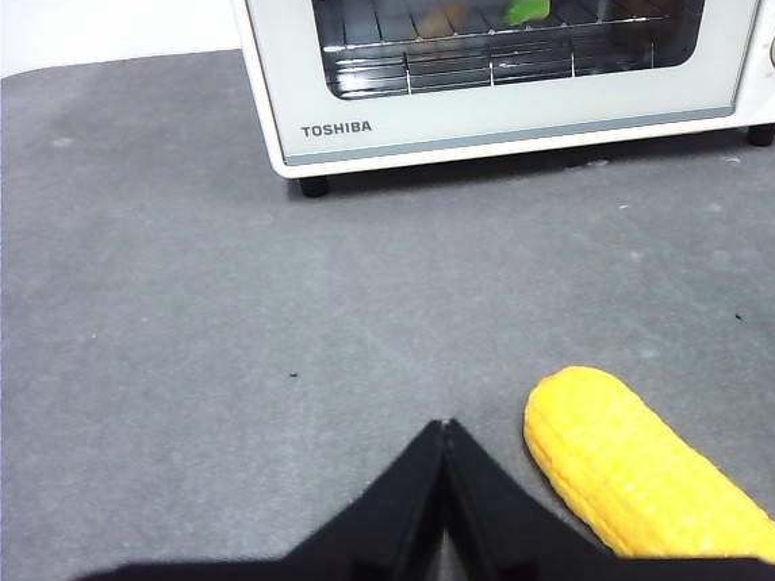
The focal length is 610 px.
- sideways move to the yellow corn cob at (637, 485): Right 0.06m
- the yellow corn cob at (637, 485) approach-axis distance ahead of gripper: 0.06m
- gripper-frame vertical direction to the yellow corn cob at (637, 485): Down
